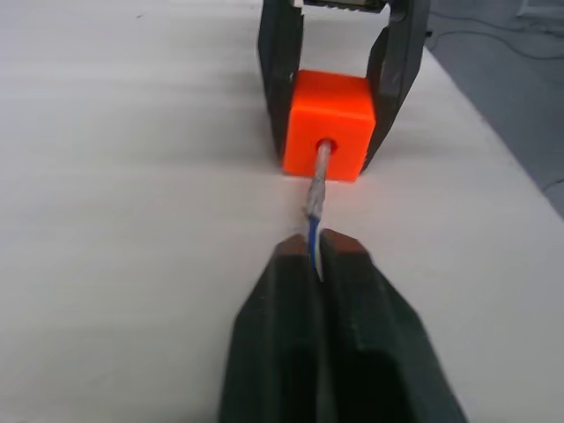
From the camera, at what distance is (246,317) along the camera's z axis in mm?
71

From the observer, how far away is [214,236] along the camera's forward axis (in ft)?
0.370

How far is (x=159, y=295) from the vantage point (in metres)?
0.098

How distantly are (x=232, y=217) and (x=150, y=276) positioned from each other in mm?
33

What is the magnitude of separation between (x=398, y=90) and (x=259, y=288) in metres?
0.085

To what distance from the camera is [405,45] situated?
0.117 m

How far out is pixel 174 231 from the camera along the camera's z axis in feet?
0.374

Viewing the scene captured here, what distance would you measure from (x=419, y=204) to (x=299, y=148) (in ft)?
0.160

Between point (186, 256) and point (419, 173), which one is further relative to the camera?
point (419, 173)

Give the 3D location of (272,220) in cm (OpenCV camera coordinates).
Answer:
(-0.3, 0.3, 11.9)

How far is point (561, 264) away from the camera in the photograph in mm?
111

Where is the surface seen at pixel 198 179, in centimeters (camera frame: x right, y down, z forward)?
(-3.2, -1.2, 13.2)

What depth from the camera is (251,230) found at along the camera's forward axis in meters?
0.115

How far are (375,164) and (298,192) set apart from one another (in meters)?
0.037

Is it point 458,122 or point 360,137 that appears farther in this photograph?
point 458,122

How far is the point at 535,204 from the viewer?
13.1cm

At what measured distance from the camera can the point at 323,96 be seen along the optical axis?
0.118m

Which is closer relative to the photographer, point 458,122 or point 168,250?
point 168,250

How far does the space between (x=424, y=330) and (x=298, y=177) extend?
0.265ft

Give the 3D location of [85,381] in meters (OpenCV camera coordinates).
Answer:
(-0.047, 0.041, 0.083)

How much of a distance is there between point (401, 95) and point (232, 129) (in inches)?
2.87
